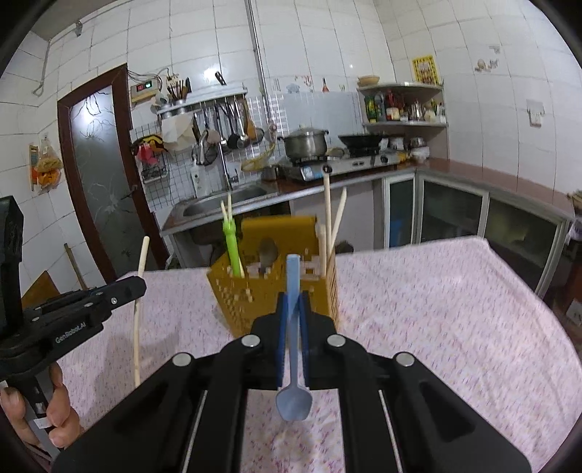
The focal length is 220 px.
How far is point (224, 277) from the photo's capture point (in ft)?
0.855

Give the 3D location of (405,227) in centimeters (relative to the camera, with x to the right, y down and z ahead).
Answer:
(79.3, -8.4, 142.6)

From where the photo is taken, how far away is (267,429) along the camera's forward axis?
0.183m

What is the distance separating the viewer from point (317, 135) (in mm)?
1162

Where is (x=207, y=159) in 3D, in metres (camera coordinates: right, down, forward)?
(-0.533, -0.503, 1.293)

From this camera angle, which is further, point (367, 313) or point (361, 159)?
point (361, 159)

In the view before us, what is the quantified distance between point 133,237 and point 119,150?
63.4 centimetres

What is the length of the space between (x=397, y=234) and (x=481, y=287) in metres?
1.197

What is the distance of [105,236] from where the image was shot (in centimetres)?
124.3

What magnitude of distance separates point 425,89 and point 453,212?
110.0cm

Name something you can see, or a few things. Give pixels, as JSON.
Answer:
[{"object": "blue plastic spoon", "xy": [293, 364]}, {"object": "dark wooden door", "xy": [98, 175]}]

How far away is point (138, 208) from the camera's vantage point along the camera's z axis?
128.1 centimetres

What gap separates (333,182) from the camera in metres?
1.098

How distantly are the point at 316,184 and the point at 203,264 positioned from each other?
988mm

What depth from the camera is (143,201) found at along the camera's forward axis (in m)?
1.280

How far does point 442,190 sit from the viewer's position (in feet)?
3.769

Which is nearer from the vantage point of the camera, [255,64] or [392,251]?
[392,251]

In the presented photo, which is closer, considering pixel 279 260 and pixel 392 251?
pixel 279 260
